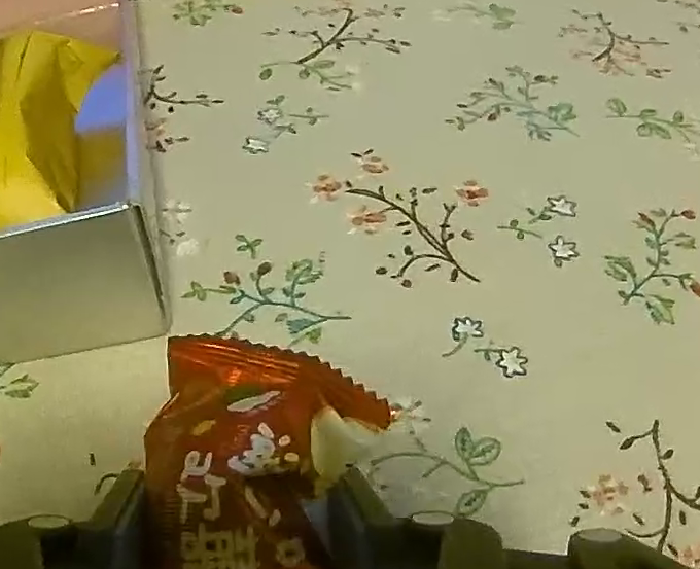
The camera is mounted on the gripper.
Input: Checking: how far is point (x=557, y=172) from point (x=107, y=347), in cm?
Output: approximately 15.4 cm
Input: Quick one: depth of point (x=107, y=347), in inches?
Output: approximately 7.7 in
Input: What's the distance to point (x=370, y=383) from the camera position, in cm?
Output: approximately 19.2 cm
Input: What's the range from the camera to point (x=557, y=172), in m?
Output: approximately 0.250 m
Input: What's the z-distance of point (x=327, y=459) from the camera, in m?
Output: approximately 0.126 m
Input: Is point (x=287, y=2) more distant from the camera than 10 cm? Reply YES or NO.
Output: YES
